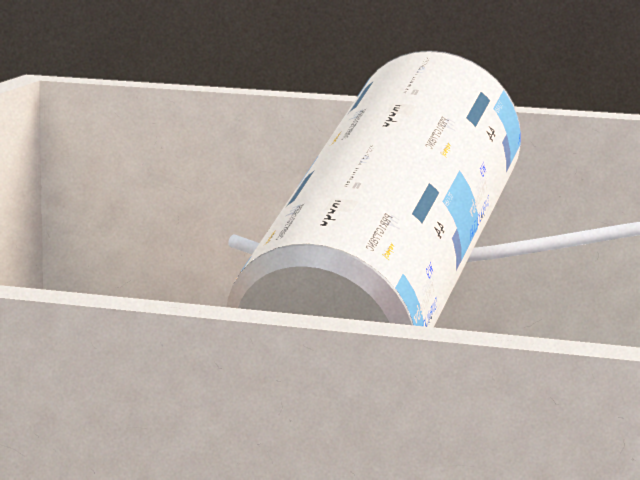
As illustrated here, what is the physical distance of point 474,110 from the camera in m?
0.691

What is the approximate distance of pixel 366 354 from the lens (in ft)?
1.645

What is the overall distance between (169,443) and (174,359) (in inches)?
0.78

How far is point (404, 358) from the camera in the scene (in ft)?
1.636

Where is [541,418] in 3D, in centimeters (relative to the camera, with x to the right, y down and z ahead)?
(4.7, 3.8, 49.1)

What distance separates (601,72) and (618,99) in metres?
0.021

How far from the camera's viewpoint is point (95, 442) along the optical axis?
0.528 metres

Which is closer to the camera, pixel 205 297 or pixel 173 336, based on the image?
pixel 173 336

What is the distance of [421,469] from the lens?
0.503 meters

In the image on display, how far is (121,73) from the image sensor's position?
130.8 cm

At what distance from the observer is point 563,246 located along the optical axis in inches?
28.26

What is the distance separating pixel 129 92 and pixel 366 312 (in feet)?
0.795

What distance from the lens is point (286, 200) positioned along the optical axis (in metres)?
0.814

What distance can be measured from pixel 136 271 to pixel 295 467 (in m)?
0.335

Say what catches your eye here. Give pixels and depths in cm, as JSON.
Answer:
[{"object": "can", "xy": [391, 198], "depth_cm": 63.4}]

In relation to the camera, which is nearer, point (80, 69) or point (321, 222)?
point (321, 222)

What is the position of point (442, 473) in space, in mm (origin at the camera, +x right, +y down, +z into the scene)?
(26, 50, 501)

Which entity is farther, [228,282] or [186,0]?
[186,0]
